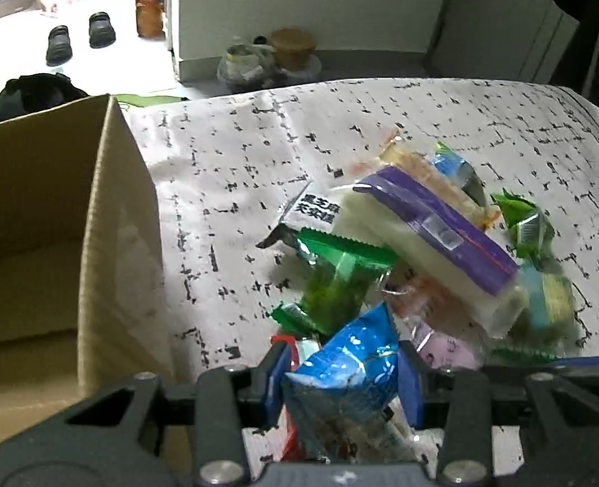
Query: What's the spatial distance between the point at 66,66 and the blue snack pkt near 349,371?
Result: It comes to 65.4 in.
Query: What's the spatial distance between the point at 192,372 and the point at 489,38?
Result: It comes to 53.2 in.
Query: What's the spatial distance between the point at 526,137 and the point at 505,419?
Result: It comes to 14.8 in.
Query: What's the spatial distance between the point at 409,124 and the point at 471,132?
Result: It comes to 2.5 in.
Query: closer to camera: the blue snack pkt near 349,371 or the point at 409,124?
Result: The blue snack pkt near 349,371 is closer.
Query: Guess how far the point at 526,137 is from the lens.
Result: Approximately 14.7 in.
